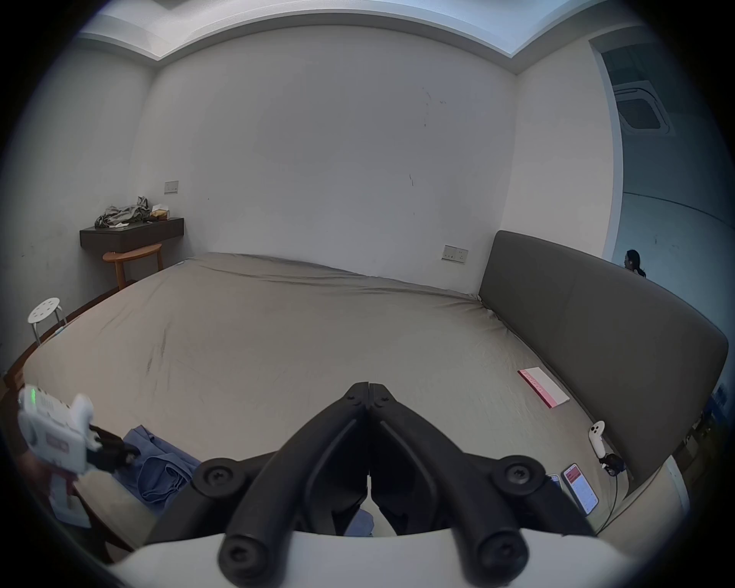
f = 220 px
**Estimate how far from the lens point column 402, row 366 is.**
Roughly 62.8 centimetres from the viewpoint.

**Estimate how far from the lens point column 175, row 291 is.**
Roughly 71.8 centimetres from the viewpoint.

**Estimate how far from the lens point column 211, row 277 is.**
Roughly 92.8 centimetres from the viewpoint.

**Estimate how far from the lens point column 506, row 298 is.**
Roughly 110.4 centimetres from the viewpoint.

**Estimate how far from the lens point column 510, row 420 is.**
Roughly 44.8 centimetres from the viewpoint.

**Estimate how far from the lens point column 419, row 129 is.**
Roughly 107.4 centimetres from the viewpoint.

